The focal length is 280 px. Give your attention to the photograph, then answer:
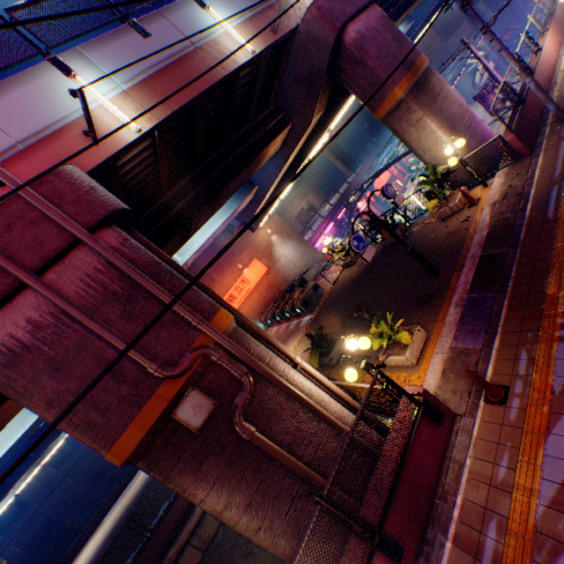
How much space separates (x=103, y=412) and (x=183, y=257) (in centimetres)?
1161

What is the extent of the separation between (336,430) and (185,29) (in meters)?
11.8

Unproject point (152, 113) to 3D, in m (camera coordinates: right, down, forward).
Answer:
(-3.39, -4.40, 7.35)

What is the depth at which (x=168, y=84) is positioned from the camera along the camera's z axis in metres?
7.76

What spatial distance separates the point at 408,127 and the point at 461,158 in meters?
2.47

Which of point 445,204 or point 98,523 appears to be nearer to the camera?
point 445,204

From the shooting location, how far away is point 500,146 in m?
10.0

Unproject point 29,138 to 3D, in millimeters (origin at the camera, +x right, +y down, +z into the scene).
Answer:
(-5463, -3098, 6102)

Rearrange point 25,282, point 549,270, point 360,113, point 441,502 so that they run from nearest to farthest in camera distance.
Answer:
point 25,282 → point 441,502 → point 549,270 → point 360,113

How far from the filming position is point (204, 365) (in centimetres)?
562

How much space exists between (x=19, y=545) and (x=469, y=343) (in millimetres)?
52191

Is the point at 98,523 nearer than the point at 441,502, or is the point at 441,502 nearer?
the point at 441,502

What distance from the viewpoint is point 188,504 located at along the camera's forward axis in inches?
494

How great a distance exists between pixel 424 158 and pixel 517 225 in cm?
561

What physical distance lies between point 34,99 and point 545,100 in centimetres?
1491

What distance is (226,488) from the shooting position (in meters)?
5.23

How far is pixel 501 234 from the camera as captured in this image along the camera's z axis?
8.19m

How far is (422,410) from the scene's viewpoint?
5.41 m

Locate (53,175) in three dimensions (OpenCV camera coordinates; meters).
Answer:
(-4.34, -2.01, 5.35)

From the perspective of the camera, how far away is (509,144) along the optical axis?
9.84m

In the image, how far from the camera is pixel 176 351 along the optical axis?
215 inches

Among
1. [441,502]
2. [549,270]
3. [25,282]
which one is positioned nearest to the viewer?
[25,282]

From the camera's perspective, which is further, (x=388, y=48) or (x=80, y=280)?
(x=388, y=48)
